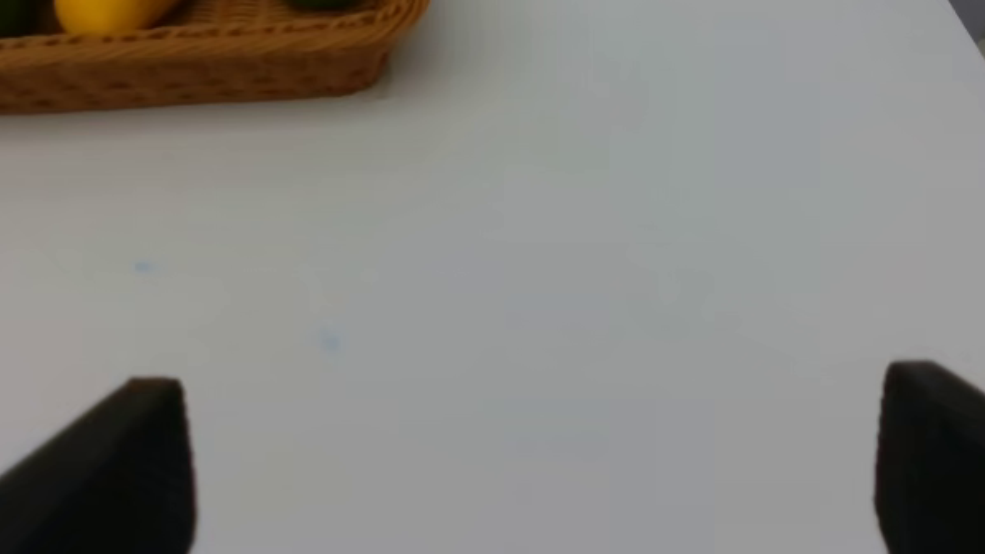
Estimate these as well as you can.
[INFO] the tan basket at column 175, row 61 horizontal side vs hand: Left.
[INFO] depth of the tan basket at column 175, row 61: 50 centimetres.
